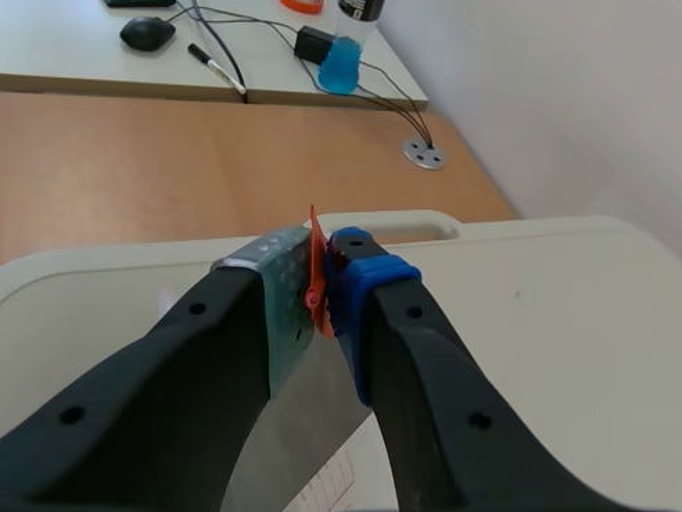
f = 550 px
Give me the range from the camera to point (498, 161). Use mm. around 862mm
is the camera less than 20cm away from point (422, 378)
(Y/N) Y
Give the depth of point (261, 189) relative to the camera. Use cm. around 70.5cm
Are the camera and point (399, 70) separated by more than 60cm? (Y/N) Y
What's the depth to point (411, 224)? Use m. around 0.416m
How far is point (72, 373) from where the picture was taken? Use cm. around 26.1cm
